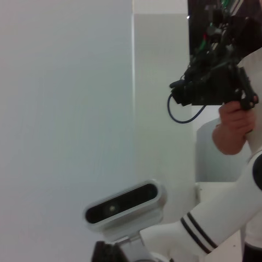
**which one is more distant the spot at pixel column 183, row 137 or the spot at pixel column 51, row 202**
It's the spot at pixel column 183, row 137.

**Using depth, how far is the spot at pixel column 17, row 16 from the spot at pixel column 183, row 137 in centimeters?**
Straight line: 123.6 centimetres.

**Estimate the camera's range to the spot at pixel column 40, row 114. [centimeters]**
About 78.9 centimetres.

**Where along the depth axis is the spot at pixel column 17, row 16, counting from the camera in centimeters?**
It's roughly 82.9 centimetres from the lens.

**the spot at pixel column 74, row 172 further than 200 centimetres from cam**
no

